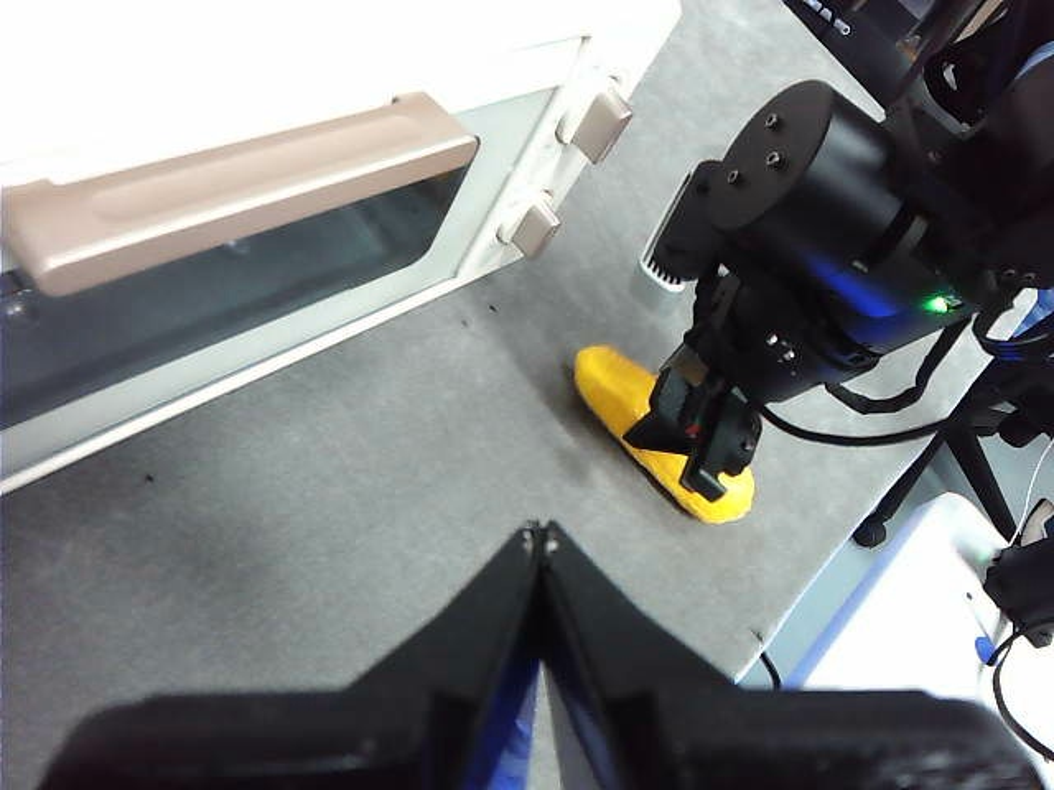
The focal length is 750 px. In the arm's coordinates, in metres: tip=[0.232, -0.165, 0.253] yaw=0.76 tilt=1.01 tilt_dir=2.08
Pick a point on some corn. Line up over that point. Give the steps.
Corn: pixel (634, 420)
Where the gripper would land: (323, 777)
Error right in the picture ≈ 0.140 m
Error up in the picture ≈ 0.185 m
Picture right, in the arm's axes = (cos(yaw), sin(yaw)) = (cos(0.76), sin(0.76)) = (0.725, 0.689)
Picture up, in the arm's axes = (-sin(yaw), cos(yaw)) = (-0.689, 0.725)
Move = error right * picture right + error up * picture up = 0.140 * (0.725, 0.689) + 0.185 * (-0.689, 0.725) = (-0.026, 0.231) m
New position = tip + move = (0.232, -0.165) + (-0.026, 0.231) = (0.206, 0.066) m
Distance to move = sqrt((-0.026)^2 + 0.231^2) = 0.232 m
Lined up before moving (within 0.02 m)? 0.232 >= 0.02, so no
